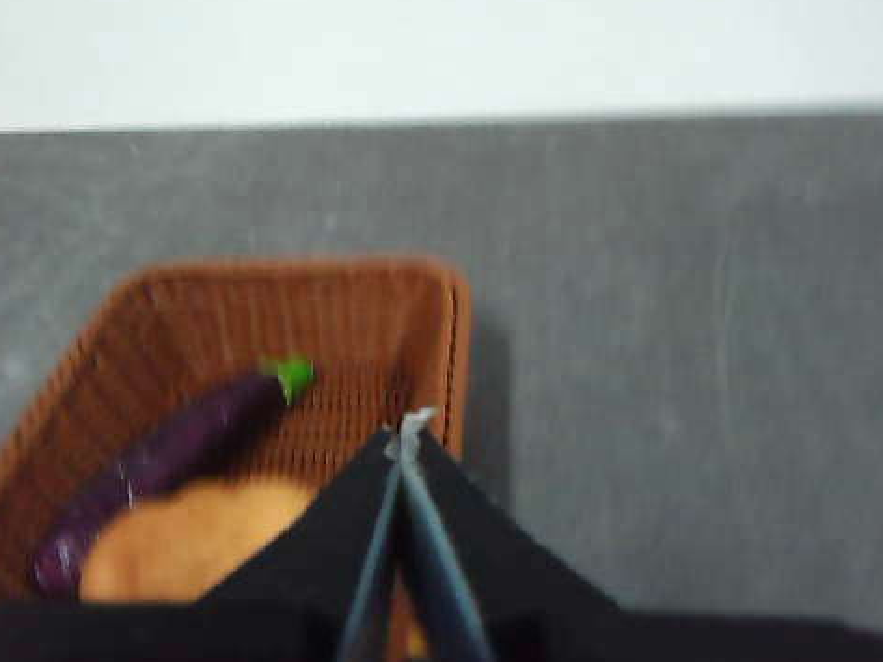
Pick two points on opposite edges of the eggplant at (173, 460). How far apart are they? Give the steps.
Real size ≈ 16.7 cm
Endpoints: (29, 577), (300, 358)
Size in the image = √((300 − 29)² + (577 − 358)²) = 348 px
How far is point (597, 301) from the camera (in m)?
0.523
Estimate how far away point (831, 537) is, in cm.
36.9
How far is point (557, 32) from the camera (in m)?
0.724
